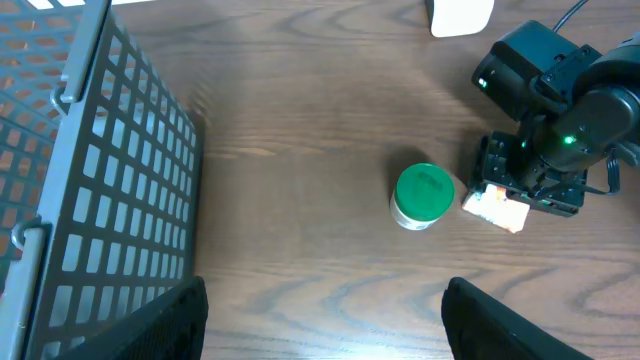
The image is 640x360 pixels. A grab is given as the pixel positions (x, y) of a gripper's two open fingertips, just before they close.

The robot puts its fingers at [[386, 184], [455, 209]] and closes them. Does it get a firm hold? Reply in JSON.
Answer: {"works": true}

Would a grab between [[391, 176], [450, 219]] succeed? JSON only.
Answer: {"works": true}

